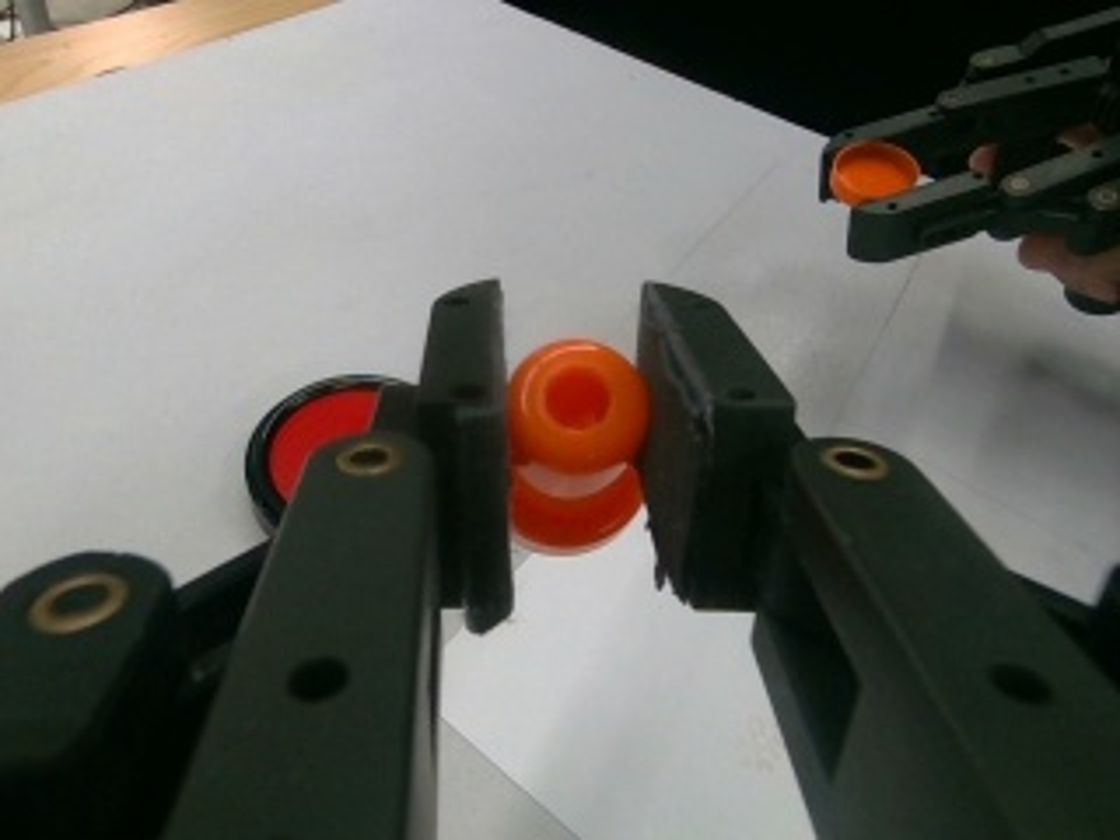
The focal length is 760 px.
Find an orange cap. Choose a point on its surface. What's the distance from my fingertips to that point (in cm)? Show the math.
Where the fingertips would meet: pixel (551, 387), depth ≈ 10.8 cm
Orange cap: pixel (876, 169), depth ≈ 25.3 cm
Forward = object depth - fingertip depth = 25.3 - 10.8 = 14.5 cm
Right of the fingertips ≈ 11.5 cm
Down from the fingertips ≈ -7.9 cm
Straight-line distance = √(forward² + right² + down²) = √(14.5² + 11.5² + (-7.9)²) = 20.1 cm
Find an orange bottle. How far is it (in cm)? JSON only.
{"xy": [575, 442], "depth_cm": 9.7}
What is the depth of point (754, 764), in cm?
19.7
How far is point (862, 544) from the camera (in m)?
0.06
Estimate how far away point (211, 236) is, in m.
0.31
